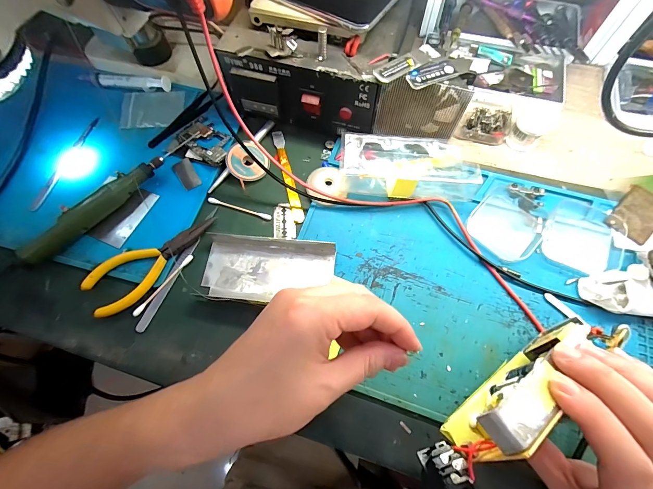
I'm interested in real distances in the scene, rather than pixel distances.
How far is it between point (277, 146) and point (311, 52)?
0.101m

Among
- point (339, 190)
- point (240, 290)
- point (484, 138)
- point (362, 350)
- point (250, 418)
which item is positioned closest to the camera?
point (250, 418)

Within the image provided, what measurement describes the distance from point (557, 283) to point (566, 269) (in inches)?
0.75

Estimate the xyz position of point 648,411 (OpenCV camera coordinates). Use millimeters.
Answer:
(157, 82, 149)

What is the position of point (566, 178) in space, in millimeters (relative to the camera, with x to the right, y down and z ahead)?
(257, -71, 327)

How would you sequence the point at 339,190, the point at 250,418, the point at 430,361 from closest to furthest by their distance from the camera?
the point at 250,418, the point at 430,361, the point at 339,190

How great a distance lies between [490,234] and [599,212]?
0.368ft

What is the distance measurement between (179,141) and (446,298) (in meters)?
0.329

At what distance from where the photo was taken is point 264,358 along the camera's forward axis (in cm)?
15.9

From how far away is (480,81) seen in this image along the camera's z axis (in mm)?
381

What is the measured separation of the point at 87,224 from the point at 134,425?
0.217 metres

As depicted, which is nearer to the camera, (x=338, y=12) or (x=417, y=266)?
(x=417, y=266)

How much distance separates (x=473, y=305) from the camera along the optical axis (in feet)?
0.900

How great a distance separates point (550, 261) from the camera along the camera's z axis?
11.35 inches

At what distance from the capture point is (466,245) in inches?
11.64

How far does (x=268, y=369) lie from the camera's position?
0.520 ft

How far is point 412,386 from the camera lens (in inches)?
9.77

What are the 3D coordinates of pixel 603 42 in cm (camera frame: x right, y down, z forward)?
(32.9, -24.0, 36.2)

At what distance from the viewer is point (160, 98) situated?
1.225 ft

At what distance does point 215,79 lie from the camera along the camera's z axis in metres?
0.365

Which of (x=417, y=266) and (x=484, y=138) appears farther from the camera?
(x=484, y=138)

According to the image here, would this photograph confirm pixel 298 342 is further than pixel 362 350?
No

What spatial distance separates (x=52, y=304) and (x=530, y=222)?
17.95 inches
